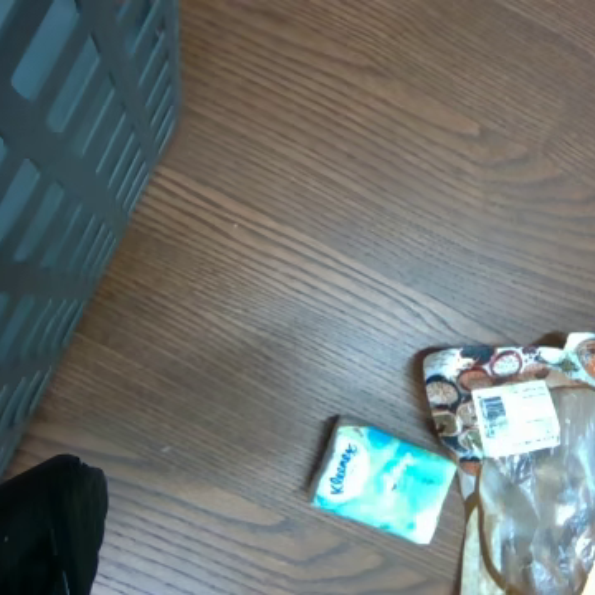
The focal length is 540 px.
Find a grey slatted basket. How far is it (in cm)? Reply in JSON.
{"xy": [0, 114], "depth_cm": 12.8}
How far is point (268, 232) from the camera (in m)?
0.337
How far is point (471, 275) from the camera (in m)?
0.357
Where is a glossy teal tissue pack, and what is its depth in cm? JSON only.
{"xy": [382, 480], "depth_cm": 30.9}
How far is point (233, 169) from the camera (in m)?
0.335
